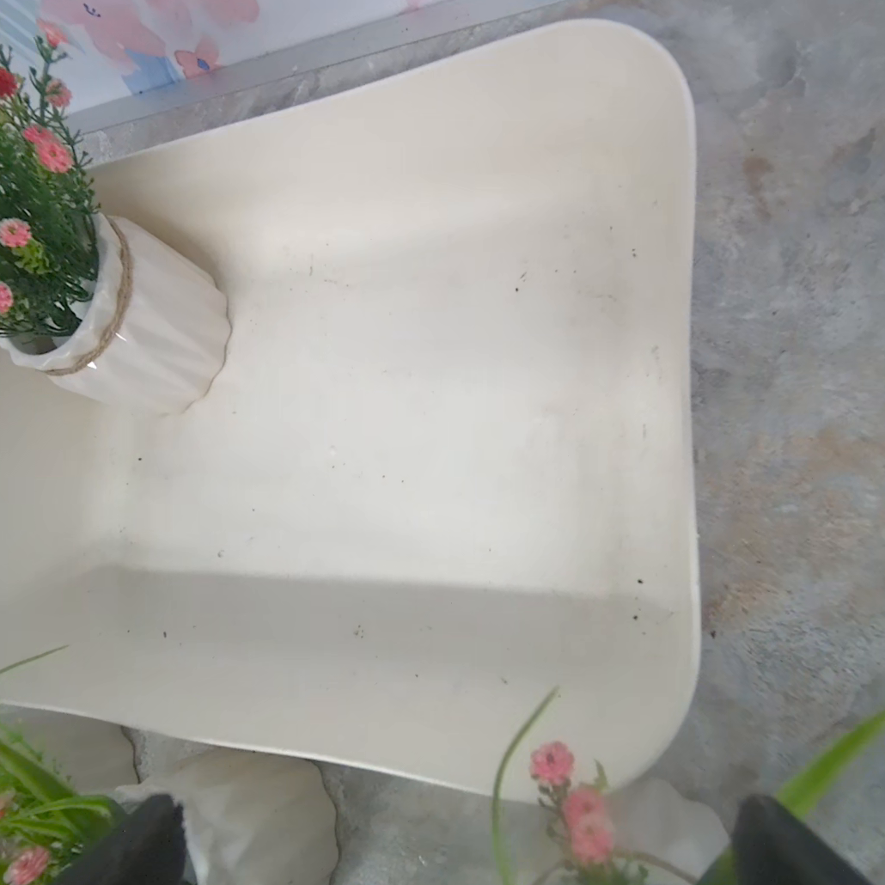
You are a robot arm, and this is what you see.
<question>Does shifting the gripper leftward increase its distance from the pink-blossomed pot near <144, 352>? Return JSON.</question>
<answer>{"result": false}</answer>
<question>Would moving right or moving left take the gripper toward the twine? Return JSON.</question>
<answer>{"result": "left"}</answer>
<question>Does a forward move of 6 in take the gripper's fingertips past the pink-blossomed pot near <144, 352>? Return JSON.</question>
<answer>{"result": false}</answer>
